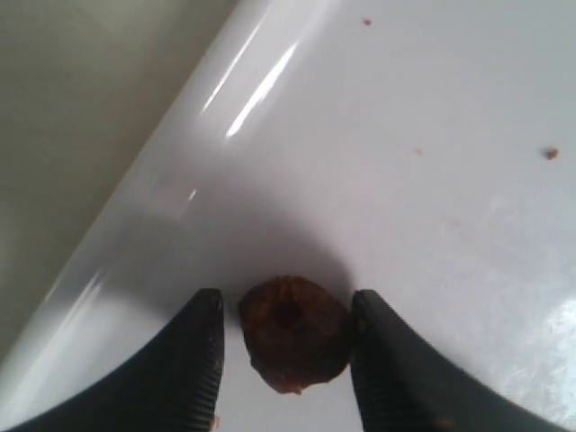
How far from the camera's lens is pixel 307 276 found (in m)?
0.123

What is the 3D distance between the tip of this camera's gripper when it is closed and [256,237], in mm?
23

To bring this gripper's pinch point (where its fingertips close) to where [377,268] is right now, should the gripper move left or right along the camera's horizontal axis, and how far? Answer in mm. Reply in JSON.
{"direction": "right", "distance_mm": 26}

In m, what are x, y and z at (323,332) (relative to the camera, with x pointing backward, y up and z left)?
(-0.111, -0.033, -0.009)

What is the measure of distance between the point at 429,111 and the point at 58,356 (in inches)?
4.73

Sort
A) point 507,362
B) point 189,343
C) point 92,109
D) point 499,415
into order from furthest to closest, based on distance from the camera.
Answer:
point 507,362, point 92,109, point 189,343, point 499,415

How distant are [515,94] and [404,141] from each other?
0.099 feet

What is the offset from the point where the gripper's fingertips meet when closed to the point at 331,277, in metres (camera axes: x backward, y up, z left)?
(-0.004, 0.010, -0.013)

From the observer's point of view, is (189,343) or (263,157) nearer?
(189,343)

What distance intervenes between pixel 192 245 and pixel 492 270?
3.31 inches

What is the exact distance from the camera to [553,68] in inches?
4.50

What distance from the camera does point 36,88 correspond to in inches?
4.32

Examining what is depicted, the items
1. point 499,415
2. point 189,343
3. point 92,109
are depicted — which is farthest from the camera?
point 92,109

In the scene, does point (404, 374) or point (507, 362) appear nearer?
point (404, 374)

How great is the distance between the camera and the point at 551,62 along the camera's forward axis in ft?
0.373

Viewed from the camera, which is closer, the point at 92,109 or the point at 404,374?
the point at 404,374

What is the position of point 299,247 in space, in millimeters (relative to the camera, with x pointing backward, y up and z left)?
(-122, -14, -3)

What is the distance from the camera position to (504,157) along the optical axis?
0.118 m

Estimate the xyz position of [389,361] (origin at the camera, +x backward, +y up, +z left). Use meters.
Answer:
(-0.085, -0.031, -0.020)

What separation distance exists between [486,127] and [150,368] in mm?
98

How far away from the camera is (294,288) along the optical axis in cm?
11.6

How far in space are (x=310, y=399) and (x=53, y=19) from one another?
12.3cm

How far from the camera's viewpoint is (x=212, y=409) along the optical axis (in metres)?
0.106

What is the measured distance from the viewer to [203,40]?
0.350 ft

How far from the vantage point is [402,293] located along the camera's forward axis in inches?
4.97

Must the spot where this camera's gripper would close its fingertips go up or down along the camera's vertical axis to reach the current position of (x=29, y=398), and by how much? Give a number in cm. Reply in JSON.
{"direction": "down", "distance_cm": 2.5}
